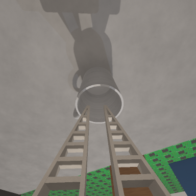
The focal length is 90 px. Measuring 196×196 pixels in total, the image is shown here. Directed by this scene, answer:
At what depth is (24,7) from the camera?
0.534 ft

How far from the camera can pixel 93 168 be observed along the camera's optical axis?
1.575 ft

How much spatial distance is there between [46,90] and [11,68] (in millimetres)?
86

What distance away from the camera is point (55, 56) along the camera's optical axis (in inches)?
8.04

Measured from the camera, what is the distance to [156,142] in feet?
1.234

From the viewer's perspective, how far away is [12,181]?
1.789 ft

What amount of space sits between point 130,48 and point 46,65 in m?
0.189

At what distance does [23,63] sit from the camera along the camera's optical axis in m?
0.210

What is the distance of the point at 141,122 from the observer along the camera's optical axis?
1.037 ft

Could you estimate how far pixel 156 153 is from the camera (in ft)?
5.177

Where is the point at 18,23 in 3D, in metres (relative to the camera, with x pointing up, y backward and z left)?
(0.138, -0.174, 0.149)

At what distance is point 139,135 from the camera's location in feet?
1.151

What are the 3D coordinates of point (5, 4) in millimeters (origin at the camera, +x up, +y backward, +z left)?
(160, -160, 159)

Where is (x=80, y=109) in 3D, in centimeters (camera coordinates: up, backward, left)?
(-2.0, -16.4, 3.0)

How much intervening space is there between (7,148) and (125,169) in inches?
46.63

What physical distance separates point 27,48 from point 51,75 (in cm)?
6.9
